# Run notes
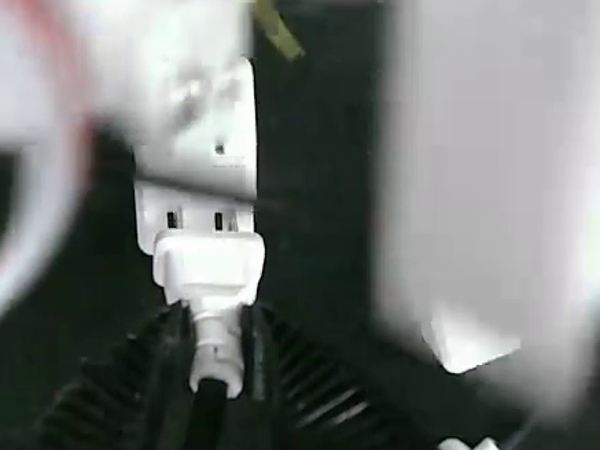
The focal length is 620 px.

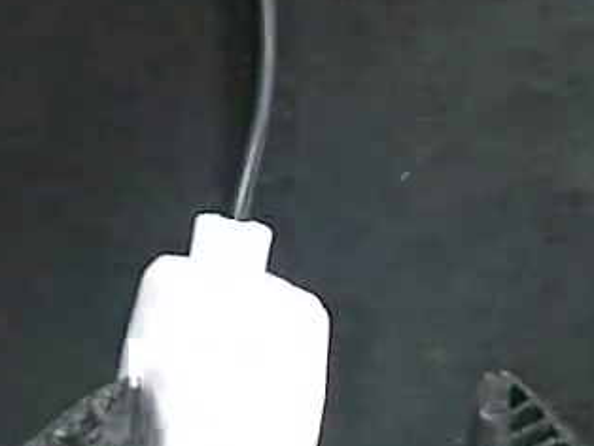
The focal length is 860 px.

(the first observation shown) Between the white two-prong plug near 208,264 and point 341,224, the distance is 6 centimetres.
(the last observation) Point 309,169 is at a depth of 13 centimetres.
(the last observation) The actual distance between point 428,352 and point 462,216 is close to 2 centimetres.
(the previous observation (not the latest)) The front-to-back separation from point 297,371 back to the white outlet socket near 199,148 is 4 centimetres.
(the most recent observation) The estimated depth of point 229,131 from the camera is 13 centimetres.
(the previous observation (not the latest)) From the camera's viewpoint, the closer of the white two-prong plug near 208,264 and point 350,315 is the white two-prong plug near 208,264.
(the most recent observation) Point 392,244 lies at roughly 13 centimetres from the camera.
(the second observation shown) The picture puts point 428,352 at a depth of 14 centimetres.
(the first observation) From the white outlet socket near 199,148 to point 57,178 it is 5 centimetres.
